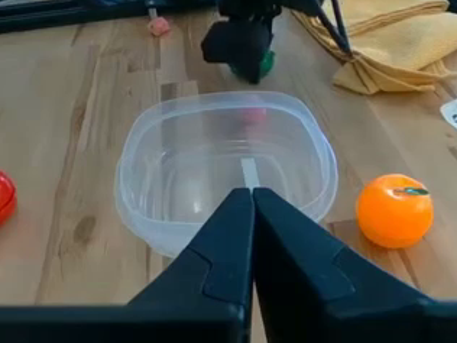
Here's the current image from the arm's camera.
the orange toy fruit near [394, 203] real width: 5.1 centimetres.
